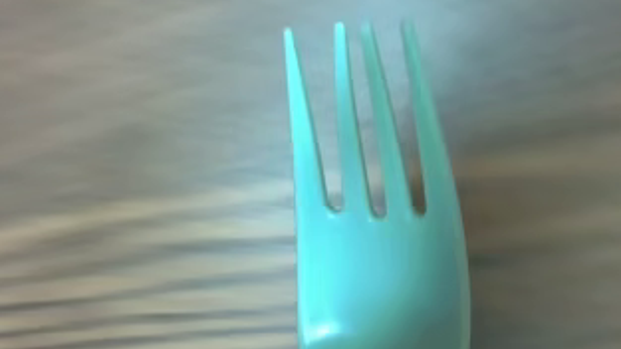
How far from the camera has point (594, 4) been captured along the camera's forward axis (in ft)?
0.477

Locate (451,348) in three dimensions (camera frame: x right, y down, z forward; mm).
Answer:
(18, 22, 81)

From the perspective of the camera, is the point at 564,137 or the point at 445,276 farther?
the point at 564,137

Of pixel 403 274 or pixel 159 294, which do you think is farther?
pixel 159 294

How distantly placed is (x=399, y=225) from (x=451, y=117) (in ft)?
0.241

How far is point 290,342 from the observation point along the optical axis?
0.163 m

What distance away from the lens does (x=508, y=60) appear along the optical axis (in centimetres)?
14.9

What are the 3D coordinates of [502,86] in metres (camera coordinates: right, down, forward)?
(0.045, -0.020, 0.150)

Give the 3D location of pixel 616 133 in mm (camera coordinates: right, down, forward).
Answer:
(71, -9, 146)

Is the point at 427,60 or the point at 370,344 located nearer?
the point at 370,344

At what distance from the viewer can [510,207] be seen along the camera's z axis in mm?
151

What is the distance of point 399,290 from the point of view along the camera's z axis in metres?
0.081

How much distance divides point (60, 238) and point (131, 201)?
0.075 feet

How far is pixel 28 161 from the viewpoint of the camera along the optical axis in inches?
6.75

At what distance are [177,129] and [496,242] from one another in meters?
0.083

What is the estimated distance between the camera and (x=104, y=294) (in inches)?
6.73

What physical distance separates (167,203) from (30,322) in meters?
0.052

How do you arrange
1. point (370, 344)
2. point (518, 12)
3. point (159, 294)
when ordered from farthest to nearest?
point (159, 294), point (518, 12), point (370, 344)

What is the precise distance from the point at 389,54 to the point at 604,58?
1.92 inches

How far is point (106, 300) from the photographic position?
171mm

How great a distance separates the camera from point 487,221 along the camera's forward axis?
153 millimetres

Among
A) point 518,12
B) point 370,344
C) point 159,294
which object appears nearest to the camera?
point 370,344

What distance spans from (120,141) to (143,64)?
0.066 feet
